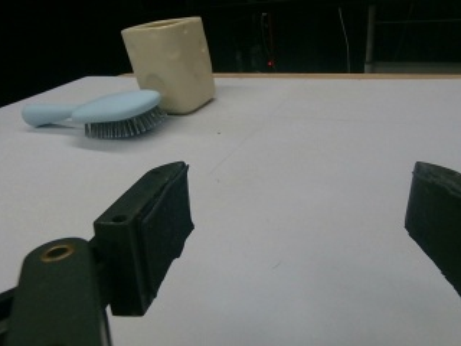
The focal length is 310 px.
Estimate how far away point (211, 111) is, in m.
0.413
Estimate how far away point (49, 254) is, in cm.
6.3
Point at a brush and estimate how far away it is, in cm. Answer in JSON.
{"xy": [121, 114], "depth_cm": 33.2}
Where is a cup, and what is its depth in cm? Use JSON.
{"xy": [166, 45], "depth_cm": 36.1}
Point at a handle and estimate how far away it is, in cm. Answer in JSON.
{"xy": [39, 114], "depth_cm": 41.2}
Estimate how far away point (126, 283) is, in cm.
6.9
